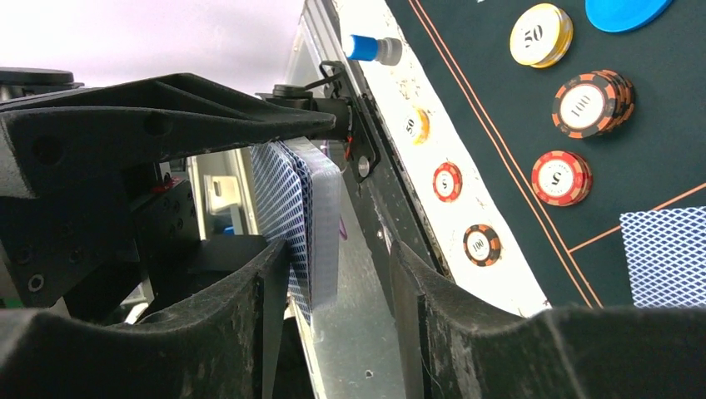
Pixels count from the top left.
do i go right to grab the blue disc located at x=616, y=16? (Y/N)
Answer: Y.
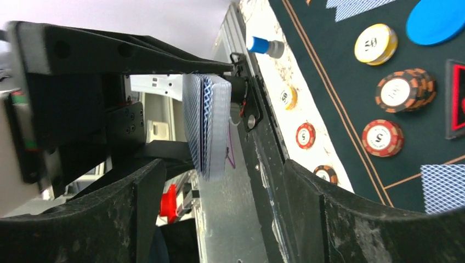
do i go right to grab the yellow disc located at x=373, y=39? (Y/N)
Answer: Y.
